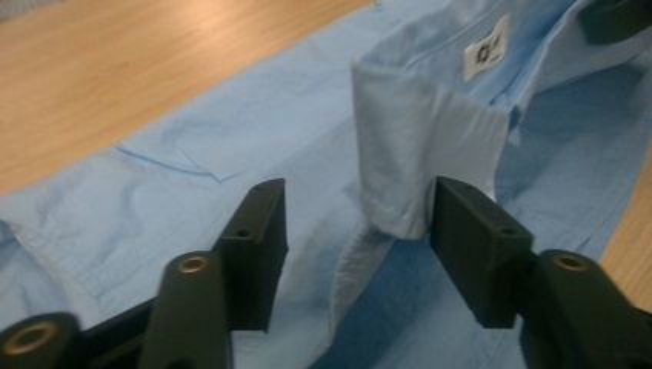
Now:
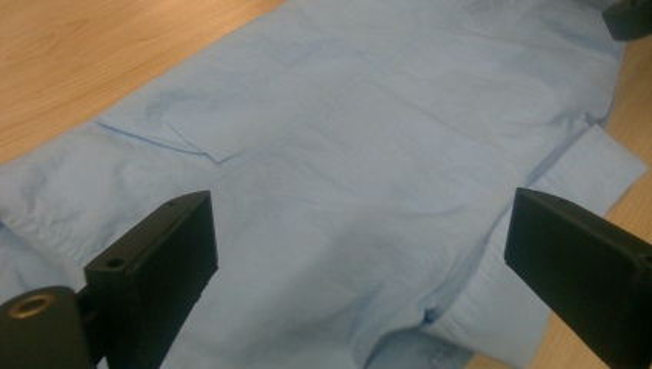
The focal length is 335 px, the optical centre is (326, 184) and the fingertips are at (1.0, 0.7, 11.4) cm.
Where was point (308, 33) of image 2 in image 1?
[319, 65]
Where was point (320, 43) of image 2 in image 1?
[330, 74]
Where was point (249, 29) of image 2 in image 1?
[264, 63]
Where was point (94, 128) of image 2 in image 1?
[113, 152]
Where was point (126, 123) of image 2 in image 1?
[143, 148]
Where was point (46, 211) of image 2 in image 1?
[56, 227]
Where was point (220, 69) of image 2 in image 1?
[234, 99]
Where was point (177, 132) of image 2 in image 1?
[187, 156]
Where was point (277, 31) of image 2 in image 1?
[290, 64]
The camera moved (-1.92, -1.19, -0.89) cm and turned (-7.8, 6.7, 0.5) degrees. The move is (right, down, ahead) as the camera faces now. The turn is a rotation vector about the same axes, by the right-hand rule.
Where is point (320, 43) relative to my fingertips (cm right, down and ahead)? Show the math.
In image 1: (330, 74)
Lens distortion: small
Corrected for the turn = (330, 74) rotated by (7.8, -6.7, -0.5) degrees = (289, 20)
Shift in x = 289 − 320 = -31 px
Pixels from centre = 289 − 326 = -37 px
Depth = (focal length × move right − pixels from centre × move ahead) ÷ shift = (335 × (-1.92) − (-37) × (-0.89)) ÷ (-31) = (-643.2 − 32.93) ÷ (-31) = -676.13 ÷ (-31) = 21.8 cm
Right of the camera = (x − centre x) × depth ÷ focal length = (320 − 326) × 21.8 ÷ 335 = -0.4 cm
Down from the camera = (y − centre y) × depth ÷ focal length = (43 − 184) × 21.8 ÷ 335 = -9.2 cm
Offset = (right, down, depth) − fingertips = (-0.4, -9.2, 21.8) − (1.0, 0.7, 11.4) = (-1.4, -9.9, 10.4) cm
Would the fingertips close on that exact spot? no
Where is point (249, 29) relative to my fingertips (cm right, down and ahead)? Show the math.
In image 1: (264, 63)
Lens distortion: small
Corrected for the turn = (264, 63) rotated by (7.8, -6.7, -0.5) degrees = (216, 4)
Shift in x = 216 − 249 = -33 px
Pixels from centre = 216 − 326 = -110 px
Depth = (focal length × move right − pixels from centre × move ahead) ÷ shift = (335 × (-1.92) − (-110) × (-0.89)) ÷ (-33) = (-643.2 − 97.9) ÷ (-33) = -741.1 ÷ (-33) = 22.5 cm
Right of the camera = (x − centre x) × depth ÷ focal length = (249 − 326) × 22.5 ÷ 335 = -5.2 cm
Down from the camera = (y − centre y) × depth ÷ focal length = (29 − 184) × 22.5 ÷ 335 = -10.4 cm
Offset = (right, down, depth) − fingertips = (-5.2, -10.4, 22.5) − (1.0, 0.7, 11.4) = (-6.2, -11.1, 11.1) cm
Would the fingertips close on that exact spot? no
